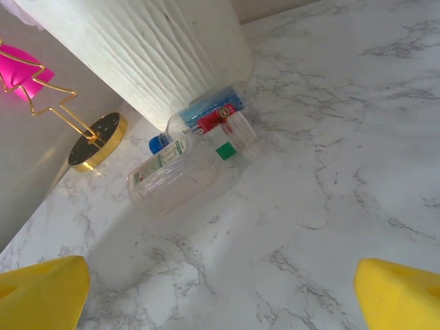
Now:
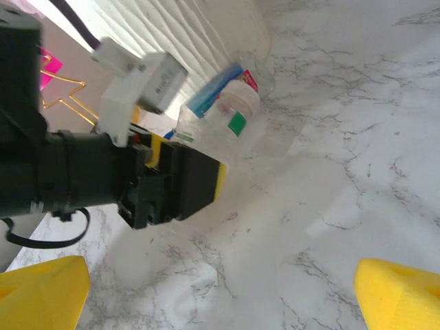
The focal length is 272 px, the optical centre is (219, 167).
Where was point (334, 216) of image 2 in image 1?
[305, 218]
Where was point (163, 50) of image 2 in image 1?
[155, 65]
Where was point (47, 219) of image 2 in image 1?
[28, 226]
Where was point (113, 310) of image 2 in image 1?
[94, 311]
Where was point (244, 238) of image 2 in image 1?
[224, 239]
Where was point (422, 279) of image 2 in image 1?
on the gripper
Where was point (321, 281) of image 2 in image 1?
[292, 275]
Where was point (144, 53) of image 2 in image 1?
[136, 67]
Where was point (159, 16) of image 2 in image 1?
[153, 35]
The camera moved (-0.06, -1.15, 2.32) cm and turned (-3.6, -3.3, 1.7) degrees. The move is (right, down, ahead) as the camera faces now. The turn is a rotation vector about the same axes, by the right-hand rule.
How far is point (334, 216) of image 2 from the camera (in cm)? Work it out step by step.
In image 1: (305, 218)
Lens distortion: small
With the camera's turn undone = (305, 218) rotated by (3.6, 3.3, -1.7) degrees = (323, 199)
Disparity in y = 199 - 216 = -17 px
Pixels from centre = 199 - 167 = 32 px
Depth = (focal length * move down - pixels from centre * move ahead) / disparity = (272 * (-1.15) - 32 * 2.32) / (-17) = (-312.8 - 74.24) / (-17) = -387.04 / (-17) = 22.8 cm
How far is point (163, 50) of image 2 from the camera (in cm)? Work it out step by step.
In image 1: (155, 65)
Lens distortion: small
With the camera's turn undone = (155, 65) rotated by (3.6, 3.3, -1.7) degrees = (167, 48)
Disparity in x = 167 - 163 = 4 px, too small to triangulate
Depth by eye ≈ 32.1 cm
